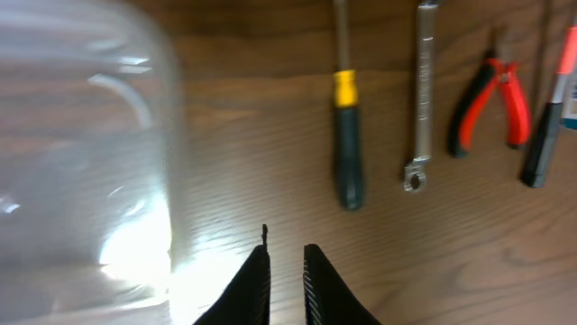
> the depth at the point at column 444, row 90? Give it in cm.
23.2 cm
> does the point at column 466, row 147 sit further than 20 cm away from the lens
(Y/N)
Y
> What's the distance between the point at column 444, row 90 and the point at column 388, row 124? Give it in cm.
5.6 cm
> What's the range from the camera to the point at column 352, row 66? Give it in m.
0.205 m
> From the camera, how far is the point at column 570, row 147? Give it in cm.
29.0 cm
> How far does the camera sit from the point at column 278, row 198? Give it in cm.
21.3 cm
